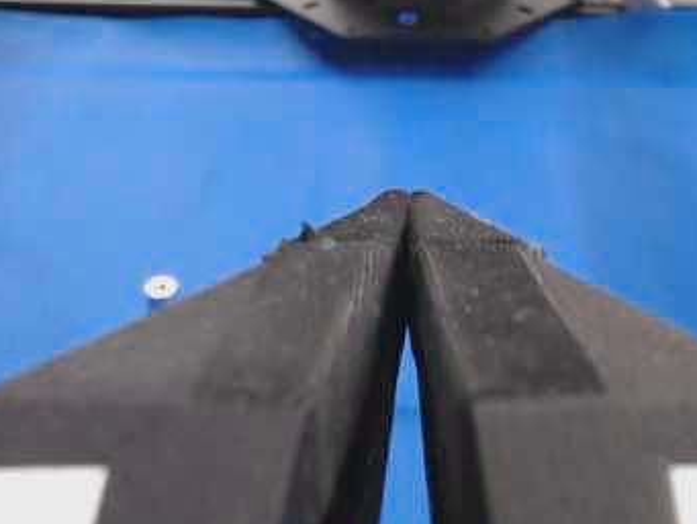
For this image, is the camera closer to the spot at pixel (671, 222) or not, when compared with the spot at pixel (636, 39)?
Yes.
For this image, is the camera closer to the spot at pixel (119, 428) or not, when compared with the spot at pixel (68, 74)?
Yes.
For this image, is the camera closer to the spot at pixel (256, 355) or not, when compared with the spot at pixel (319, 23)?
Yes.
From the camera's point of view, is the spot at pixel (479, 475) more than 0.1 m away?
No.
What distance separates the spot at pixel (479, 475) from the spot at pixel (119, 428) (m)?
I get 0.017 m.
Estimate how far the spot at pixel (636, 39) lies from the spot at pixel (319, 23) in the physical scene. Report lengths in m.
roughly 0.182 m
